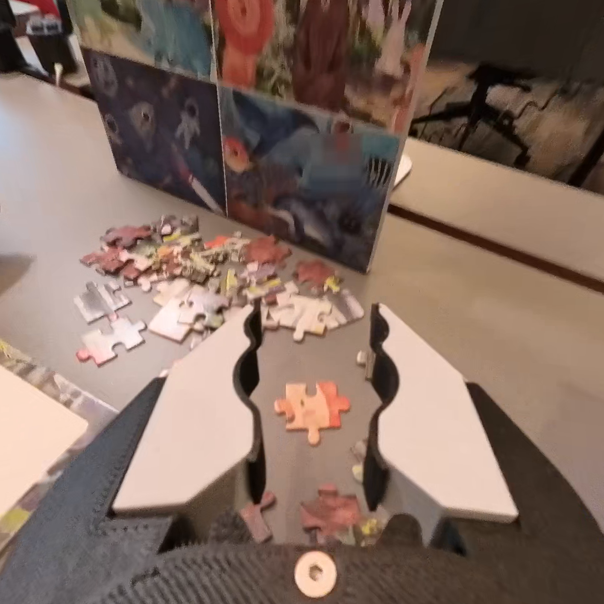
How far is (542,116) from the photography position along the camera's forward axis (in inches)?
90.67

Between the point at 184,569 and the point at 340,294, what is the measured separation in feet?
0.808

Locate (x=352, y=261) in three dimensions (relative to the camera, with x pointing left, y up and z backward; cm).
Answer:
(-4.5, 3.2, -30.2)

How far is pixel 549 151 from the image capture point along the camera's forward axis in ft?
6.523

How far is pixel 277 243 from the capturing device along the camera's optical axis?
32.9 centimetres

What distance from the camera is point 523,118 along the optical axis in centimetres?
227.4

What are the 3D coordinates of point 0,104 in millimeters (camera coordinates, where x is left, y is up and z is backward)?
(407, 261, -520)

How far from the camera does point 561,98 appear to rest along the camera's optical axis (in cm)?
254.3

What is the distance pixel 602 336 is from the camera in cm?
25.6

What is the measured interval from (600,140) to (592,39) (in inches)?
66.73

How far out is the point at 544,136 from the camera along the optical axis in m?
2.113

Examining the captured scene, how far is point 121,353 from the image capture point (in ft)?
0.805

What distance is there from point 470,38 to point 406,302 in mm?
172

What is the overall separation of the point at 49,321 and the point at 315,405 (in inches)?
8.11

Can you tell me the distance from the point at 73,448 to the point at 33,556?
0.579 ft

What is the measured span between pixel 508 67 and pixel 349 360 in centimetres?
20.9

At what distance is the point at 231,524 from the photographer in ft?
0.183

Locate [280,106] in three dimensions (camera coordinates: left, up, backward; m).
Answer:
(0.014, 0.138, -0.266)
